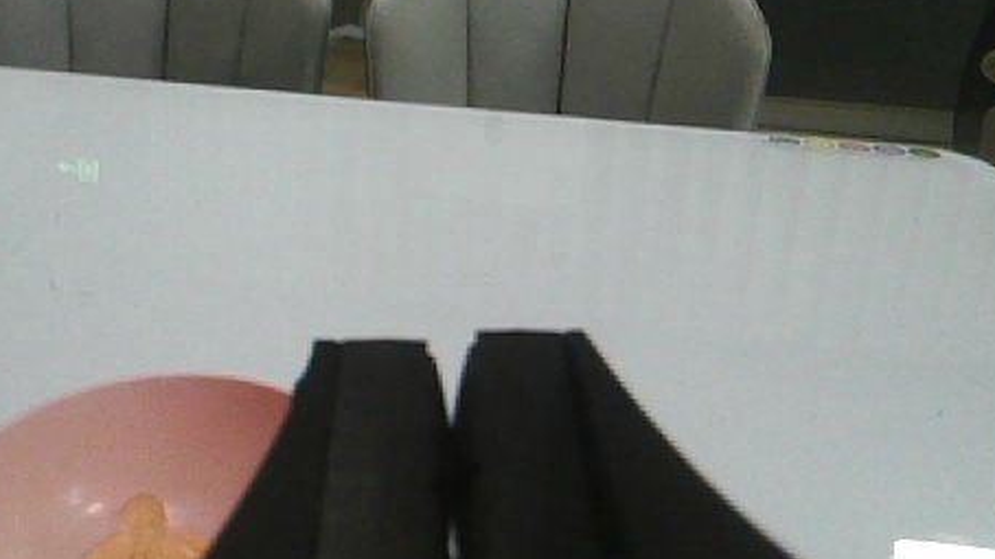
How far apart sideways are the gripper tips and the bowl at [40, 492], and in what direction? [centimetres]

13.6 cm to the left, approximately.

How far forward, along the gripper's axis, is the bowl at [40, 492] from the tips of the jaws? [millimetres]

I'd say 203 mm.

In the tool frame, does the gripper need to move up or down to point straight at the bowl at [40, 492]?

It's down in the gripper's frame.

